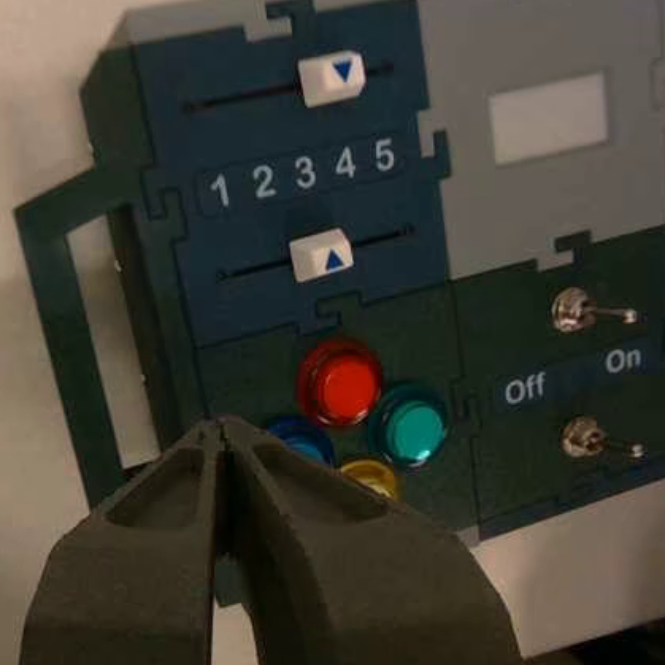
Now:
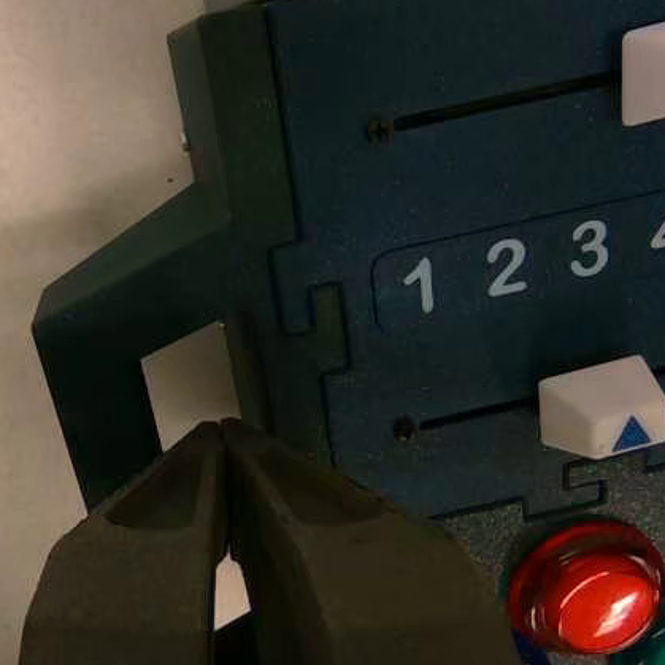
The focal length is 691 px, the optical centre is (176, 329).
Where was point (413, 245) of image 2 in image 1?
[214, 167]
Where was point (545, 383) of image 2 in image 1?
[292, 243]
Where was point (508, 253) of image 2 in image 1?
[264, 173]
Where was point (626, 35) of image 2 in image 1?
[299, 63]
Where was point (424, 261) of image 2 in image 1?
[220, 176]
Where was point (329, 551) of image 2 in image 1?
on the gripper
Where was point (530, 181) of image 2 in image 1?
[268, 133]
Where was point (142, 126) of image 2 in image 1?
[66, 150]
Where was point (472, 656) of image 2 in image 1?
on the gripper
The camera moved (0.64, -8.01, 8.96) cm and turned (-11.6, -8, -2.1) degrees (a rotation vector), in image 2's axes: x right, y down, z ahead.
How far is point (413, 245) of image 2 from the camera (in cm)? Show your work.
Same point in image 1: (214, 167)
Lens distortion: small
With the camera's turn undone = (214, 167) rotated by (11.6, 8, 2.1) degrees = (328, 8)
Shift in y = 8 − 245 = -237 px
Pixels from centre = 8 − 329 = -321 px
Depth = (focal length × move down − pixels from centre × move ahead) ÷ shift = (691 × (-8.01) − (-321) × 8.96) ÷ (-237) = (-5534.91 − (-2876.16)) ÷ (-237) = -2658.75 ÷ (-237) = 11.2 cm
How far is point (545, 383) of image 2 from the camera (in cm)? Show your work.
Same point in image 1: (292, 243)
Lens distortion: small
With the camera's turn undone = (292, 243) rotated by (11.6, 8, 2.1) degrees = (409, 96)
Shift in y = 96 − 383 = -287 px
Pixels from centre = 96 − 329 = -233 px
Depth = (focal length × move down − pixels from centre × move ahead) ÷ shift = (691 × (-8.01) − (-233) × 8.96) ÷ (-287) = (-5534.91 − (-2087.68)) ÷ (-287) = -3447.23 ÷ (-287) = 12.0 cm
